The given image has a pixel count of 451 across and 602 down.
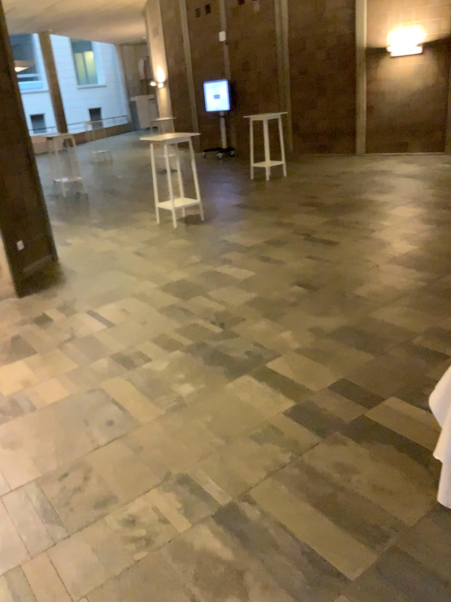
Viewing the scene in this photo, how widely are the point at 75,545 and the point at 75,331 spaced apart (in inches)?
84.5

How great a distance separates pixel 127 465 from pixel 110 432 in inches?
12.2

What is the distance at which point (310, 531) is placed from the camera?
6.56ft

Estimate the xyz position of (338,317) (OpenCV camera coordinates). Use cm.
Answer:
(85, 17, 377)

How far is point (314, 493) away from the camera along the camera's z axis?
2180 millimetres

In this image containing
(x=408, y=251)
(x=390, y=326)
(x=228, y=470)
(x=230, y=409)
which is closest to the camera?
(x=228, y=470)

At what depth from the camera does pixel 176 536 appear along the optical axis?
2.04 metres

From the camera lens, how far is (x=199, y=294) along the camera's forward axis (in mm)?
4457

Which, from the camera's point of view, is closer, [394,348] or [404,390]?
[404,390]

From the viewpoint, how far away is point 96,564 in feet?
6.38

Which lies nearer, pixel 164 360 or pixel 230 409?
pixel 230 409

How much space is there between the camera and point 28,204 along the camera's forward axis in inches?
195

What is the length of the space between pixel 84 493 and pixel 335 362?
168cm

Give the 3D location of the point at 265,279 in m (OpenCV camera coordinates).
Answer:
(0.38, -0.13, 4.64)

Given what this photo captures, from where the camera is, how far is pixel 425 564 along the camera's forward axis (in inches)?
71.7

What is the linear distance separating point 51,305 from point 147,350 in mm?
1441

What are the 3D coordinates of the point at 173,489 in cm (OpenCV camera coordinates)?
(-23, 88, 228)

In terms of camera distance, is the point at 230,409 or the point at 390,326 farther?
the point at 390,326

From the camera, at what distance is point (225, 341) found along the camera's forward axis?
359 centimetres

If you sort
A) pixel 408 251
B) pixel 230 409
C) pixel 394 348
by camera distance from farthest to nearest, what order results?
1. pixel 408 251
2. pixel 394 348
3. pixel 230 409

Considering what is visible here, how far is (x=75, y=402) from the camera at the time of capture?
3033 millimetres

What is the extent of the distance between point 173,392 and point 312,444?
93 centimetres

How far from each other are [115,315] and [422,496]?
279 cm
